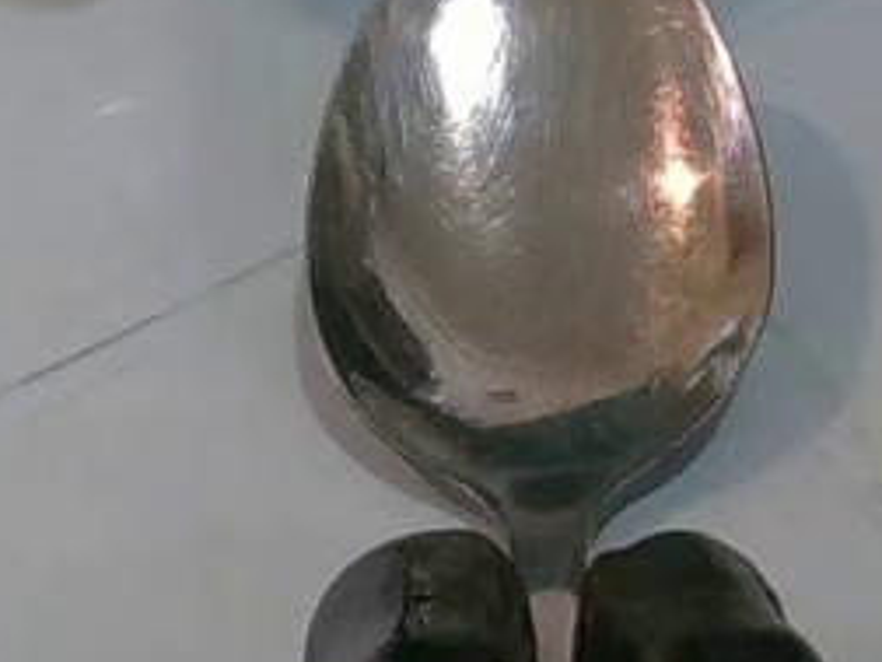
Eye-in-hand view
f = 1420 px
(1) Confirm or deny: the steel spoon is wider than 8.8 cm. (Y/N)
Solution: N
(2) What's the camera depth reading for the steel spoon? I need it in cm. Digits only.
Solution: 12.3
